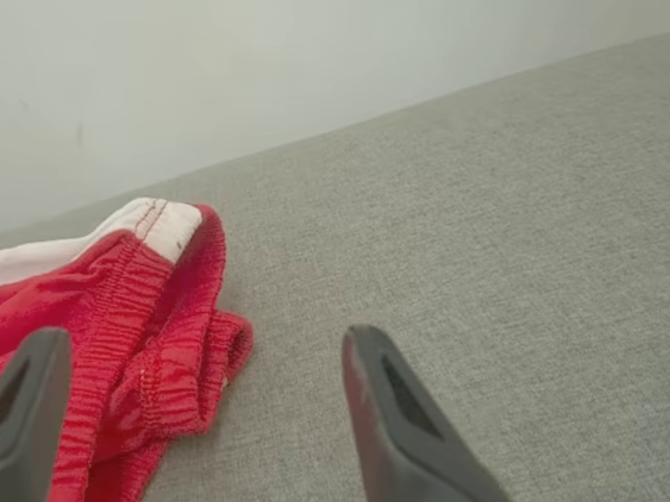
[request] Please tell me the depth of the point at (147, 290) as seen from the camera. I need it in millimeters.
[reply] Estimated at 212 mm.
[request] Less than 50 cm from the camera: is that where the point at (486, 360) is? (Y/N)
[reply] Y
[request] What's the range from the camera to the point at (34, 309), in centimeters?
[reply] Somewhere near 21.1 cm.
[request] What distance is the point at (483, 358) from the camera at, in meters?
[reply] Approximately 0.215 m.
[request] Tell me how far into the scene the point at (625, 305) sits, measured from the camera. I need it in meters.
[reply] About 0.226 m from the camera.
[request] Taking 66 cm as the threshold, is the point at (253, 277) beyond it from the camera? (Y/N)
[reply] N
